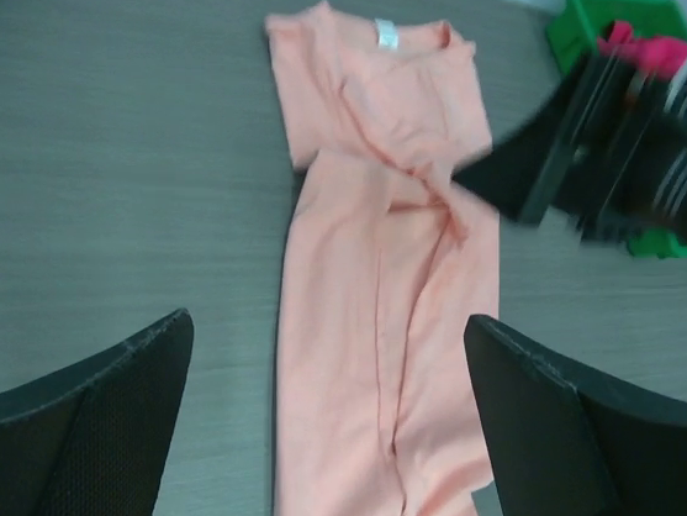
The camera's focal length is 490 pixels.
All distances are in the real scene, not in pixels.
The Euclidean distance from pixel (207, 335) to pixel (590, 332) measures 420 mm.
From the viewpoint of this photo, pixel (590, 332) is 544 mm away.
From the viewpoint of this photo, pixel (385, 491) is 403 mm away.
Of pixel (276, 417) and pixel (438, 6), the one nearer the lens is pixel (276, 417).
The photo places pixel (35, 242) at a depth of 348 mm.
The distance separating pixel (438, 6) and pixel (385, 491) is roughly 540 mm.
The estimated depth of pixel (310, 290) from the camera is 422 mm.
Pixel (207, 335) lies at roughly 379 mm from the camera.
